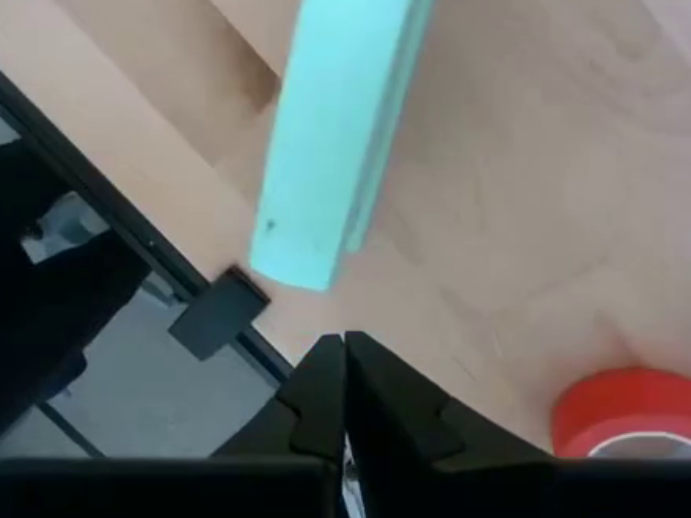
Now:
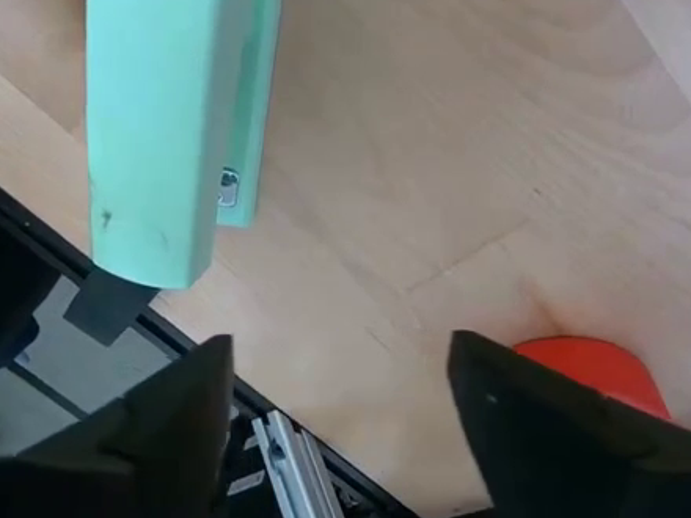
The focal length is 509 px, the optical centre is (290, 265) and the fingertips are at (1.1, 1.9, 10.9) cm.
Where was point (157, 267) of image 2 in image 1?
[305, 270]
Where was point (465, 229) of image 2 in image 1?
[551, 263]
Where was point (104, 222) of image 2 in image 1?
[267, 229]
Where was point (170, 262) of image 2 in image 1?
[317, 266]
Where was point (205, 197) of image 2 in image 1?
[354, 212]
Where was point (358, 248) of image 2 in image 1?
[452, 275]
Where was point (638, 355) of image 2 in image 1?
out of view
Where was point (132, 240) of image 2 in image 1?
[289, 246]
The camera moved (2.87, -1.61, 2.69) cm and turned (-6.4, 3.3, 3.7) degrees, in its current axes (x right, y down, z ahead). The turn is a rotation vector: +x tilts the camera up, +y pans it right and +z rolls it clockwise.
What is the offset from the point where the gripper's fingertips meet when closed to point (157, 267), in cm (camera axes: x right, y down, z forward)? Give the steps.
Match in image 1: (305, 270)
Lens distortion: small
With the camera's turn undone = (305, 270) rotated by (6.4, -3.3, -3.7) degrees = (274, 213)
Shift in x = 274 − 157 = 117 px
Pixels from centre = 274 − 290 = -16 px
Depth = (focal length × move right − pixels from centre × move ahead) ÷ shift = (509 × 2.87 − (-16) × 2.69) ÷ 117 = (1460.83 − (-43.04)) ÷ 117 = 1503.87 ÷ 117 = 12.9 cm
Right of the camera = (x − centre x) × depth ÷ focal length = (157 − 290) × 12.9 ÷ 509 = -3.4 cm
Down from the camera = (y − centre y) × depth ÷ focal length = (267 − 265) × 12.9 ÷ 509 = 0.1 cm
From the fingertips = (right, down, depth) − fingertips = (-3.4, 0.1, 12.9) − (1.1, 1.9, 10.9) = (-4.5, -1.8, 2.0) cm
Between the fingers? no
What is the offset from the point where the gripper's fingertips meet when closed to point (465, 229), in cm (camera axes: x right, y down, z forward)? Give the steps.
Match in image 1: (551, 263)
Lens distortion: small
With the camera's turn undone = (551, 263) rotated by (6.4, -3.3, -3.7) degrees = (515, 191)
Shift in x = 515 − 465 = 50 px
Pixels from centre = 515 − 290 = 225 px
Depth = (focal length × move right − pixels from centre × move ahead) ÷ shift = (509 × 2.87 − 225 × 2.69) ÷ 50 = (1460.83 − 605.25) ÷ 50 = 855.58 ÷ 50 = 17.1 cm
Right of the camera = (x − centre x) × depth ÷ focal length = (465 − 290) × 17.1 ÷ 509 = 5.9 cm
Down from the camera = (y − centre y) × depth ÷ focal length = (229 − 265) × 17.1 ÷ 509 = -1.2 cm
From the fingertips = (right, down, depth) − fingertips = (5.9, -1.2, 17.1) − (1.1, 1.9, 10.9) = (4.8, -3.1, 6.2) cm
Between the fingers? no
